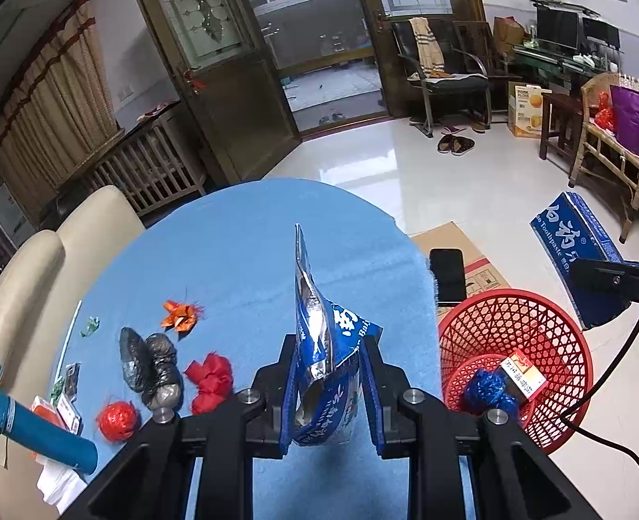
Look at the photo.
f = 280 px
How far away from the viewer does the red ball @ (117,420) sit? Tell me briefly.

About 26 cm.

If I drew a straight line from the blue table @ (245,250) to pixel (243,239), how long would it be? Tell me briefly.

They're about 4 cm apart.

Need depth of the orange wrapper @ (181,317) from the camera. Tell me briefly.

It's about 39 cm away.

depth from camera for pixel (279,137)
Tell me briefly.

Estimated at 228 cm.

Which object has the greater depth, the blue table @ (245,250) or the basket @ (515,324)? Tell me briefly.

That's the blue table.

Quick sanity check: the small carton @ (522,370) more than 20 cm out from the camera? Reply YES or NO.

YES.

